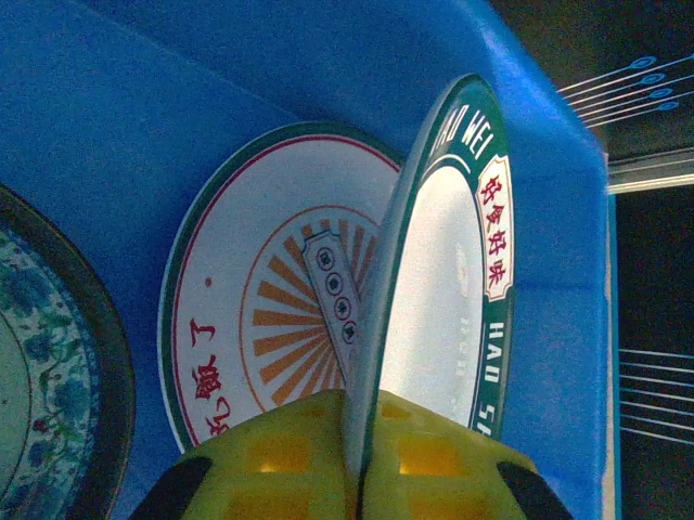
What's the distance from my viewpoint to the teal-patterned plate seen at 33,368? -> 118mm.
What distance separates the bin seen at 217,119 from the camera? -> 167mm.
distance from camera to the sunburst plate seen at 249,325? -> 164mm.
